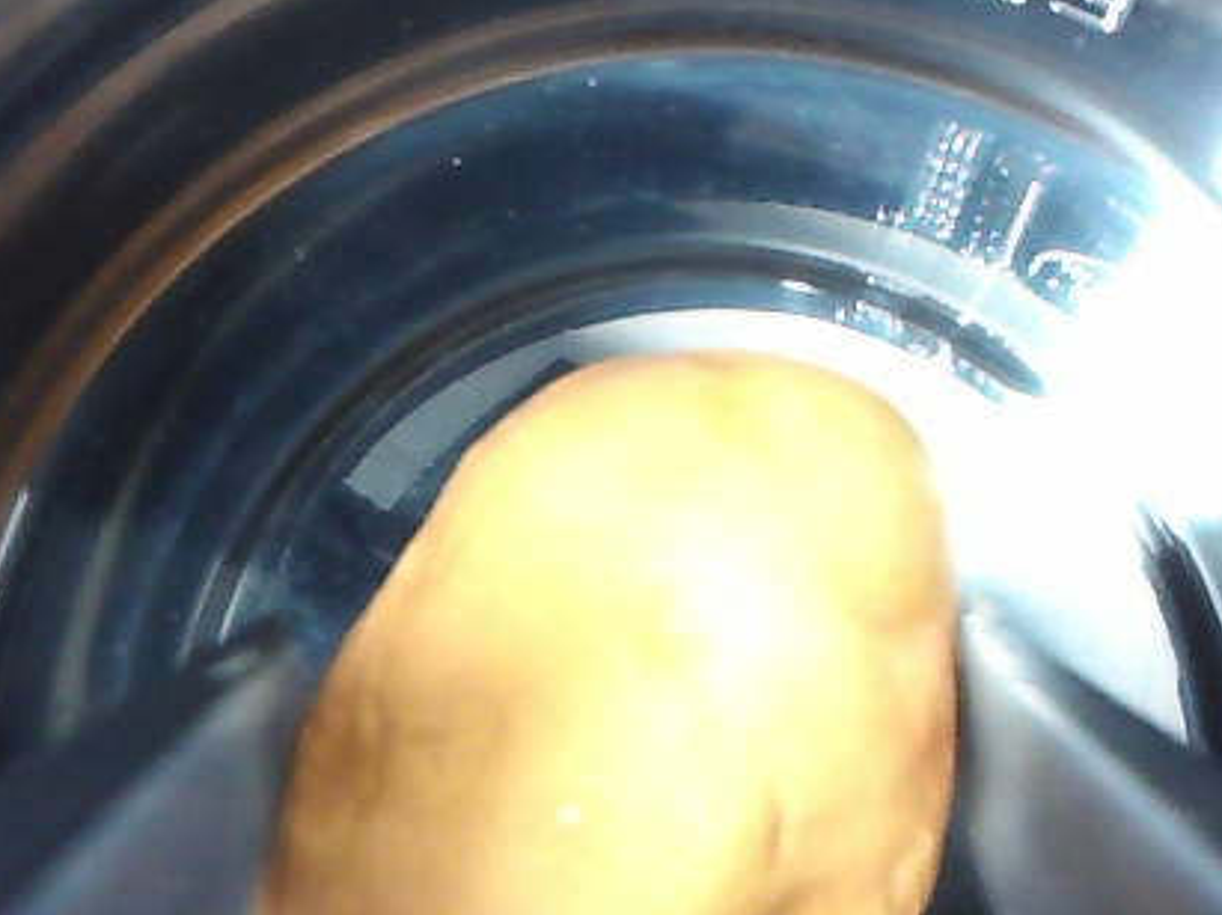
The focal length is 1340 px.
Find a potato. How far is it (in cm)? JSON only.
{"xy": [625, 744], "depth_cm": 10.3}
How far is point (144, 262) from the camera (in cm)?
15.9
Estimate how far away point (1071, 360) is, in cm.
17.6
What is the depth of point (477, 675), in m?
0.108
